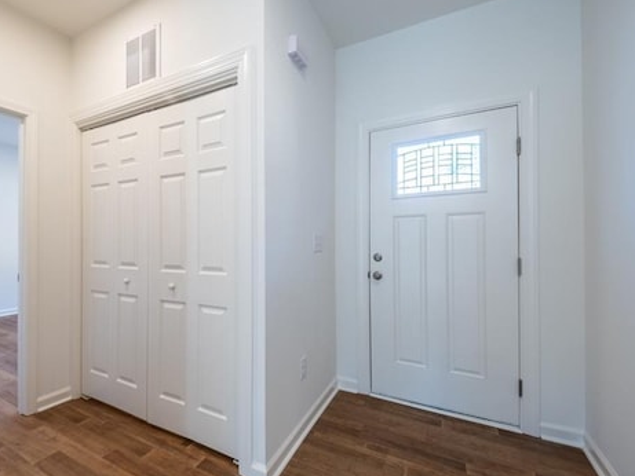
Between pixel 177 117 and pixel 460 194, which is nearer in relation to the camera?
pixel 177 117

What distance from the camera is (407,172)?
2313 mm

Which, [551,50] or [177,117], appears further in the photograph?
[551,50]

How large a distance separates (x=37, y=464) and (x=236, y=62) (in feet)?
7.52

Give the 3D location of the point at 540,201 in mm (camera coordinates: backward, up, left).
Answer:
(-2018, 212, -1283)

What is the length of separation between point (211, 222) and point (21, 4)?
199 cm

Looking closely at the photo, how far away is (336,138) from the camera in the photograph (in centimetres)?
250

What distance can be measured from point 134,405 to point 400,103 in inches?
109

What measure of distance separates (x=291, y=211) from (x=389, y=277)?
0.99 m

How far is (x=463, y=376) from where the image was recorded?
2147 mm

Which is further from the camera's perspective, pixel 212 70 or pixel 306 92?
pixel 306 92

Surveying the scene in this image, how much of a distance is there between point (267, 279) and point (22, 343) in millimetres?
1830

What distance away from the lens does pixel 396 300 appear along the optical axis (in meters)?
2.32

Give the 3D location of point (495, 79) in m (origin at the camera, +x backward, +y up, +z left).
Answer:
(-2.13, 1.00, -1.08)

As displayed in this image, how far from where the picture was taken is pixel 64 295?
78.4 inches

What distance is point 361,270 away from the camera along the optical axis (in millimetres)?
2394

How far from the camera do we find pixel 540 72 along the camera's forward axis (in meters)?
2.04

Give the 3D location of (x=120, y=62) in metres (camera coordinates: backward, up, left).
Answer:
(-1.90, 1.17, 1.32)

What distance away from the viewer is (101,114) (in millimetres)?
1943

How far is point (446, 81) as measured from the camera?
223cm

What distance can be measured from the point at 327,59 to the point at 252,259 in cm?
172
